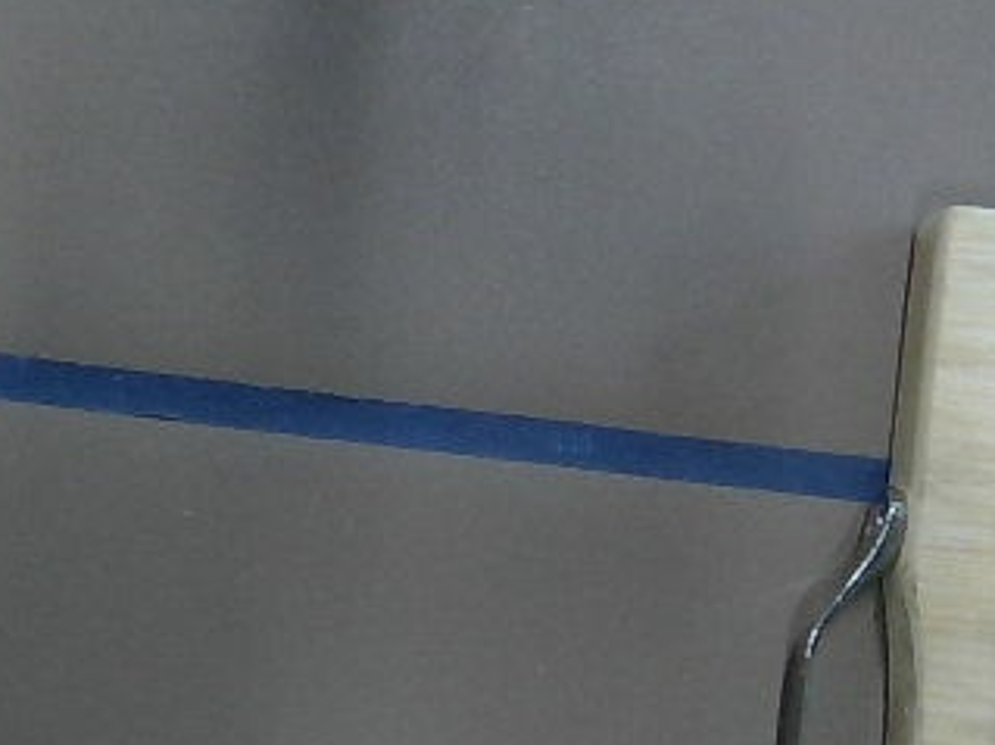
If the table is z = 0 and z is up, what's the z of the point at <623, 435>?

around 0 mm

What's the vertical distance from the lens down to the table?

around 318 mm

